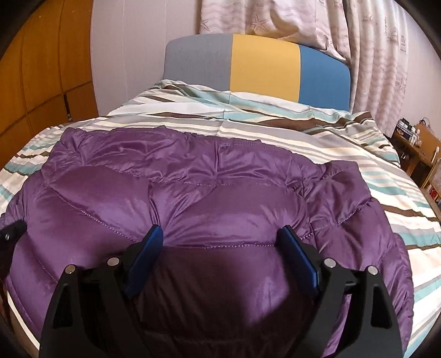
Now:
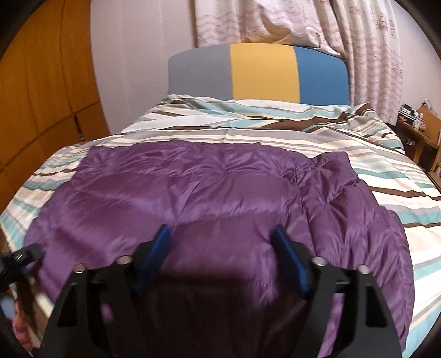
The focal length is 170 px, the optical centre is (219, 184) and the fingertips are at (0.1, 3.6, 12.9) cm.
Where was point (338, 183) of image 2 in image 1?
[352, 201]
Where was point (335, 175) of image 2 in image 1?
[348, 190]
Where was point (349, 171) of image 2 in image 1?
[363, 187]
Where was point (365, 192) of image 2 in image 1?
[380, 213]
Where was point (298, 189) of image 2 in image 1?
[306, 206]
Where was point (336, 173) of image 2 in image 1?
[349, 188]
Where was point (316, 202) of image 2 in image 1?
[326, 225]
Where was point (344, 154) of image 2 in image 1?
[354, 165]
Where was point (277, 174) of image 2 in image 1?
[281, 183]
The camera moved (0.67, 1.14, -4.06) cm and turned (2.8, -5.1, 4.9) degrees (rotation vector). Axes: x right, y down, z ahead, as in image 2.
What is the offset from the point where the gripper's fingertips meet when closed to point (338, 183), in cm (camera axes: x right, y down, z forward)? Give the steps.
Match in image 1: (352, 201)
Lens distortion: too large to triangulate
Depth by eye ~ 15.1 cm
Right of the camera ~ 12.8 cm
Down from the camera ~ -0.1 cm
Offset = (right, down, depth) - fingertips = (12.8, -0.1, 15.1) - (0.1, 3.6, 12.9) = (12.7, -3.7, 2.2) cm
Between the fingers? no
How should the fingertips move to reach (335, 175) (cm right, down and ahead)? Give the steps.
Match in image 1: (348, 190)
Lens distortion: too large to triangulate
Depth by eye ~ 16.1 cm
Right of the camera ~ 13.2 cm
Down from the camera ~ -1.1 cm
Offset = (right, down, depth) - fingertips = (13.2, -1.1, 16.1) - (0.1, 3.6, 12.9) = (13.1, -4.7, 3.2) cm
Between the fingers? no
